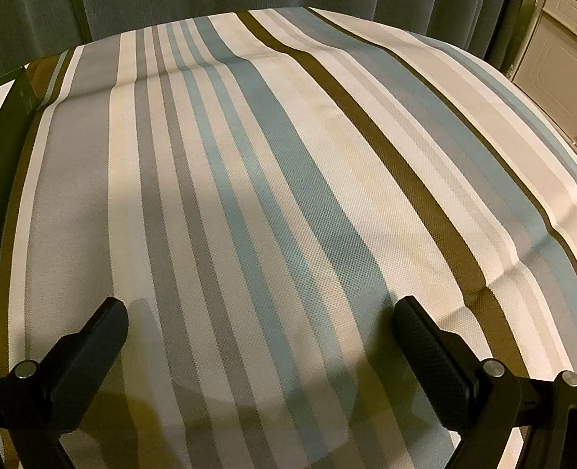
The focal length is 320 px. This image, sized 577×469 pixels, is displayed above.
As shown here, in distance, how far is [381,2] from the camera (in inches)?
24.59

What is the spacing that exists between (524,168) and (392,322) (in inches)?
5.98

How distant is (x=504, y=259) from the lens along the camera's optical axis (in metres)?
0.13

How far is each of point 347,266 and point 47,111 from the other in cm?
22.8

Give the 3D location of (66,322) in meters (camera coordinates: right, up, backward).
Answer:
(-0.087, -0.037, -0.101)

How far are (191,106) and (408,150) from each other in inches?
5.08

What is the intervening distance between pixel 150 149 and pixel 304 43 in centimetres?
19.1

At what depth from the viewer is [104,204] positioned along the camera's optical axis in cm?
13.3

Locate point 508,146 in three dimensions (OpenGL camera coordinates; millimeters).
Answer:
(156, 57, -178)

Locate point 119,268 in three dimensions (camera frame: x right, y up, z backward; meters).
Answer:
(-0.069, -0.015, -0.117)

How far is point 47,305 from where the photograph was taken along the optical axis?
0.341 ft

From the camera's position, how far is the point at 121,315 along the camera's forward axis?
0.10 m

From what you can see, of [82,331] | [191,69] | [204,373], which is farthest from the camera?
[191,69]

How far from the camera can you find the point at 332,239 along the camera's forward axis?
0.13m

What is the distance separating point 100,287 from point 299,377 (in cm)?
8.5

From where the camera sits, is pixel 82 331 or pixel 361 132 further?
pixel 361 132

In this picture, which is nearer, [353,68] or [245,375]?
[245,375]

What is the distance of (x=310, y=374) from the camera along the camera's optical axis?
0.10 m

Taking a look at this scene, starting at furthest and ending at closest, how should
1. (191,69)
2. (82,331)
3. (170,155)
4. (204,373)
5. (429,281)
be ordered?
(191,69) → (170,155) → (429,281) → (204,373) → (82,331)

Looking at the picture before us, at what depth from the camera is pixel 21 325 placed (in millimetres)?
97

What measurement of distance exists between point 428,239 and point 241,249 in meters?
0.08

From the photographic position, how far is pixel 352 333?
0.362 ft

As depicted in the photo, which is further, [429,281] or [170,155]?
[170,155]
